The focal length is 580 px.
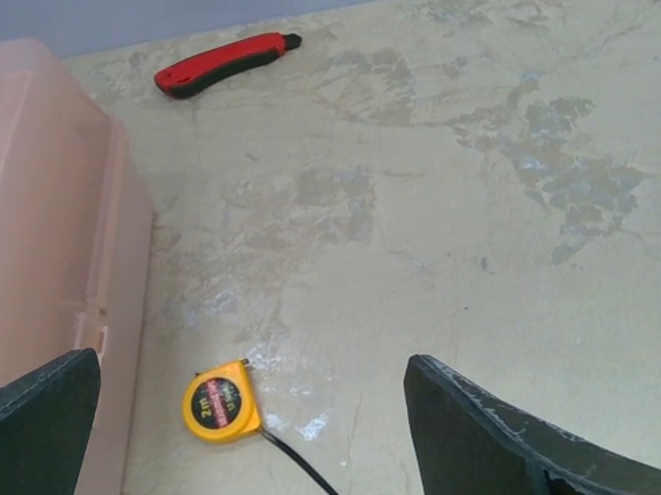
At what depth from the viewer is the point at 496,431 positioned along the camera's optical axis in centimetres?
9.3

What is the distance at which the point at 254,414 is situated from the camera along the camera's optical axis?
0.429 meters

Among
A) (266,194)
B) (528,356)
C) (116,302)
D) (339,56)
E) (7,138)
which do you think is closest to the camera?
(7,138)

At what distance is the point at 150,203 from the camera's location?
525mm

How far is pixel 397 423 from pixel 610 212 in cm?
25.0

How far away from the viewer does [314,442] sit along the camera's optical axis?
432mm

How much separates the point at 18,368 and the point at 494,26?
1.781 feet

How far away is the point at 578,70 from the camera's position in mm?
571

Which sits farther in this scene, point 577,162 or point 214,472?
point 577,162

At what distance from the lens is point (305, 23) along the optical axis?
64.4cm

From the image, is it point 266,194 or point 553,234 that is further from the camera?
point 266,194

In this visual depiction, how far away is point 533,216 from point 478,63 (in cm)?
18.0

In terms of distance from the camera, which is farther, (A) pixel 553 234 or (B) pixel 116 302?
(A) pixel 553 234

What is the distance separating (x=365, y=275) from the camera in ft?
1.616

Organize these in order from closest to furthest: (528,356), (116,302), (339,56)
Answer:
(116,302) → (528,356) → (339,56)

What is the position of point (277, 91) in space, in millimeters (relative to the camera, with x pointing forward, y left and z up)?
(601, 57, 162)

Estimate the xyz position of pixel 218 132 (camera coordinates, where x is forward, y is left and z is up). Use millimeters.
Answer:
(584, 115, 117)

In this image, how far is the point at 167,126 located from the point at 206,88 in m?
0.060

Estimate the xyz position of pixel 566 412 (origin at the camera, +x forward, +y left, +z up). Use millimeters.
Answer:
(427, -169, -120)

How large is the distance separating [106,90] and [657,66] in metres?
0.557

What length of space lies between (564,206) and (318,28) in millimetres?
322

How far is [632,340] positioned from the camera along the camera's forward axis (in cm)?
44.7

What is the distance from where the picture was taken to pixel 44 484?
0.349 feet
